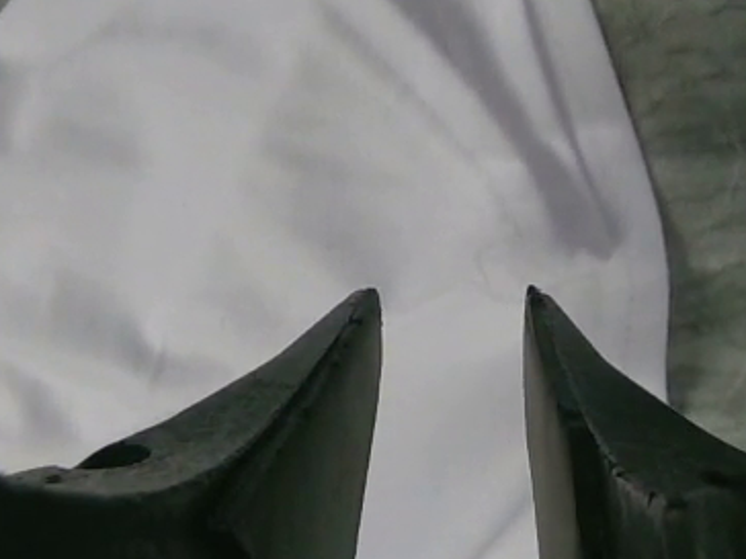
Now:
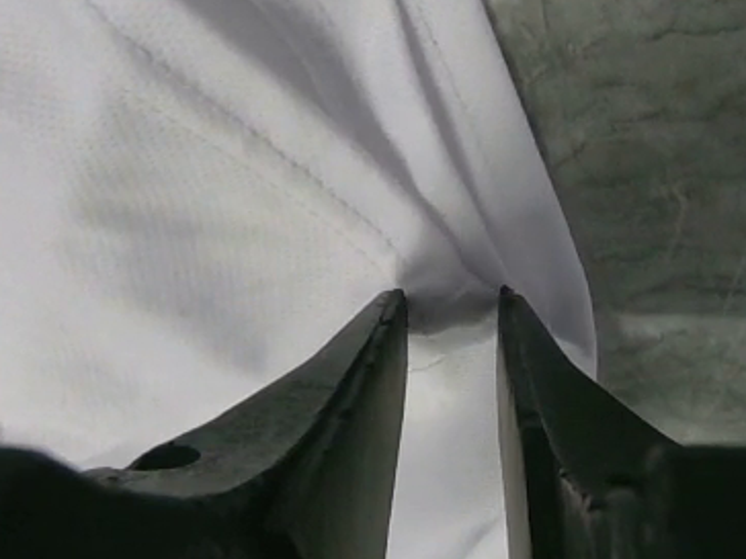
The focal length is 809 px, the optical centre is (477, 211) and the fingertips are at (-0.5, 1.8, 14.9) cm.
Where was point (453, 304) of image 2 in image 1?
[551, 239]
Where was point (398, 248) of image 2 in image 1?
[507, 192]
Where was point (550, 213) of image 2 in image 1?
[632, 160]
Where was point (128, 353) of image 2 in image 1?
[277, 287]
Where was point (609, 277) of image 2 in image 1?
[679, 216]
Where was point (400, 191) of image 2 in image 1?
[511, 141]
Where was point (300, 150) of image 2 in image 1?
[439, 102]
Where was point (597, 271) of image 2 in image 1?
[669, 211]
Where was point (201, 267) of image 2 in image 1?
[348, 206]
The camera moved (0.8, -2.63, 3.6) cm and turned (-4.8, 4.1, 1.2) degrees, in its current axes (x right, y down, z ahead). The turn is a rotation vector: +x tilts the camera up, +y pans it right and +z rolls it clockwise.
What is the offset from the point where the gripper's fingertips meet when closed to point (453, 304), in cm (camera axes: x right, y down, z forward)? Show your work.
In image 1: (551, 239)
Lens distortion: small
Without the rotation = (551, 239) rotated by (4.8, -4.1, -1.2) degrees = (493, 170)
Parallax in y = 170 - 304 = -134 px
Pixels from centre = 170 - 211 = -41 px
Depth = (focal length * move down - pixels from centre * move ahead) / parallax = (809 * (-2.63) - (-41) * 3.6) / (-134) = (-2127.67 - (-147.6)) / (-134) = -1980.07 / (-134) = 14.8 cm
Right of the camera = (x - centre x) * depth / focal length = (453 - 477) * 14.8 / 809 = -0.4 cm
Down from the camera = (y - centre y) * depth / focal length = (304 - 211) * 14.8 / 809 = 1.7 cm
Offset = (right, down, depth) - fingertips = (-0.4, 1.7, 14.8) - (-0.5, 1.8, 14.9) = (0.1, -0.1, -0.1) cm
Would closing now pinch that exact spot? yes
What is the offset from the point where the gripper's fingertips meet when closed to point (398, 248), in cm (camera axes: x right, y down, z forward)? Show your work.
In image 1: (507, 192)
Lens distortion: small
Without the rotation = (507, 192) rotated by (4.8, -4.1, -1.2) degrees = (448, 124)
Parallax in y = 124 - 248 = -124 px
Pixels from centre = 124 - 211 = -87 px
Depth = (focal length * move down - pixels from centre * move ahead) / parallax = (809 * (-2.63) - (-87) * 3.6) / (-124) = (-2127.67 - (-313.2)) / (-124) = -1814.47 / (-124) = 14.6 cm
Right of the camera = (x - centre x) * depth / focal length = (398 - 477) * 14.6 / 809 = -1.4 cm
Down from the camera = (y - centre y) * depth / focal length = (248 - 211) * 14.6 / 809 = 0.7 cm
Offset = (right, down, depth) - fingertips = (-1.4, 0.7, 14.6) - (-0.5, 1.8, 14.9) = (-0.9, -1.1, -0.3) cm
Would closing now pinch that exact spot? maybe
